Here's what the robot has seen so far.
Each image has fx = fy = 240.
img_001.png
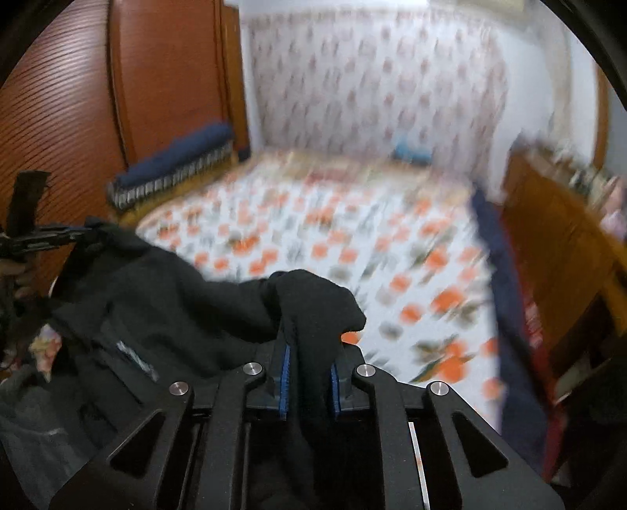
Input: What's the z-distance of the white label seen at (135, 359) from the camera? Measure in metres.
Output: 0.169 meters
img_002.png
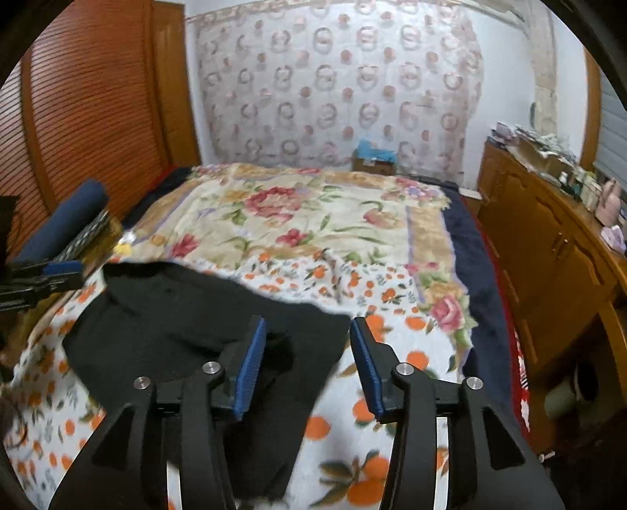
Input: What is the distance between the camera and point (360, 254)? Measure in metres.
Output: 0.708 meters
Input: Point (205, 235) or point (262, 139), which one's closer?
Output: Point (205, 235)
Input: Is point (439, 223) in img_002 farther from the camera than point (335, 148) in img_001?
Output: No
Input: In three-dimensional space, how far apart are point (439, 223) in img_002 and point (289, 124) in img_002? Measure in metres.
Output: 1.445 meters
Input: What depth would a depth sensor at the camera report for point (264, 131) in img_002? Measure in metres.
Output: 1.802 meters
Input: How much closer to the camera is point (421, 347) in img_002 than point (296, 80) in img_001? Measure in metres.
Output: 1.560 meters
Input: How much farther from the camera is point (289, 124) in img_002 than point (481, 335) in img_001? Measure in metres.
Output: 1.536 meters
